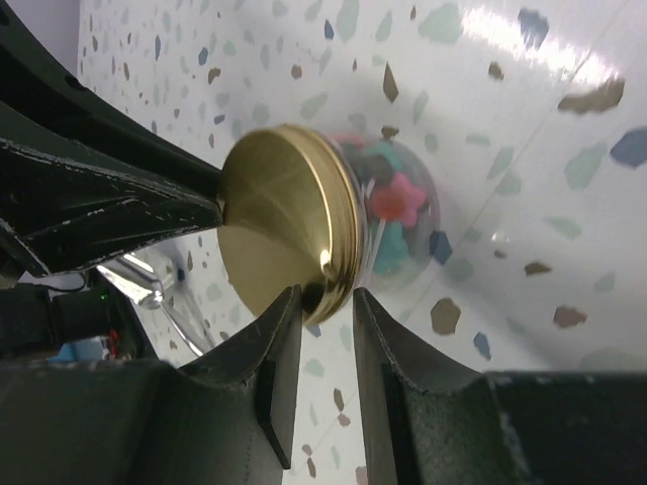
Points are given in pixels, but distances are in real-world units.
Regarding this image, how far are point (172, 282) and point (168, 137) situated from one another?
5.31 inches

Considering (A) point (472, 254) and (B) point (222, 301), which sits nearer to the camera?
(A) point (472, 254)

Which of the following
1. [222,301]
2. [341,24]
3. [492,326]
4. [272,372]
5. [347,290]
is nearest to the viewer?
[272,372]

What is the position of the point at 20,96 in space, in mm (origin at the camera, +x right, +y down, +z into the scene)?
(-128, -63, 162)

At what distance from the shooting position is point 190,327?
14.51 inches

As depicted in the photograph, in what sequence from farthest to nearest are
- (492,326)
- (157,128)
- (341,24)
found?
1. (157,128)
2. (341,24)
3. (492,326)

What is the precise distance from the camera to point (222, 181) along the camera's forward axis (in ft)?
0.586

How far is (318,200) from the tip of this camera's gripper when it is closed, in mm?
38

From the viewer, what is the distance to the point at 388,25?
0.186 meters

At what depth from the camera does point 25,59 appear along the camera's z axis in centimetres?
15.7

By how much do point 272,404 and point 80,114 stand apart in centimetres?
15.9

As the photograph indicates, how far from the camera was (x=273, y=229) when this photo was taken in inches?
6.15

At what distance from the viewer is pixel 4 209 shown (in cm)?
15.2

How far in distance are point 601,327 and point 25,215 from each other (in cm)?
22.4

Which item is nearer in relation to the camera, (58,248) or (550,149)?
(550,149)

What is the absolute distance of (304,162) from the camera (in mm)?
137

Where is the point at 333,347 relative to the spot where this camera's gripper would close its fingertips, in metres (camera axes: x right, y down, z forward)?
(0.002, 0.042, 0.092)

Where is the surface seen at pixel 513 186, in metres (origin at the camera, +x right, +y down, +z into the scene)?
(0.071, -0.024, 0.155)

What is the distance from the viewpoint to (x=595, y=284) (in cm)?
13.9

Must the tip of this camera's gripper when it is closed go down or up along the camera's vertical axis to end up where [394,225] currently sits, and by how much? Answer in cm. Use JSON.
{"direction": "up", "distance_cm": 2.7}

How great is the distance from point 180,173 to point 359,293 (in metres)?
0.110

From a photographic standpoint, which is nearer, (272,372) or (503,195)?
(272,372)

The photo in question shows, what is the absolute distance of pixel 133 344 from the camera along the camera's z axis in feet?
1.577

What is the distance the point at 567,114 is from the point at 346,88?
0.110m

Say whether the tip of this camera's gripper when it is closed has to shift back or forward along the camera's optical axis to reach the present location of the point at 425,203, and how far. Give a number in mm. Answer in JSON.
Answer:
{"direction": "forward", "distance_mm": 26}

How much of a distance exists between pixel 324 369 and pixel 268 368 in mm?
181

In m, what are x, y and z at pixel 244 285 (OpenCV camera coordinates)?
(-0.039, 0.016, 0.179)
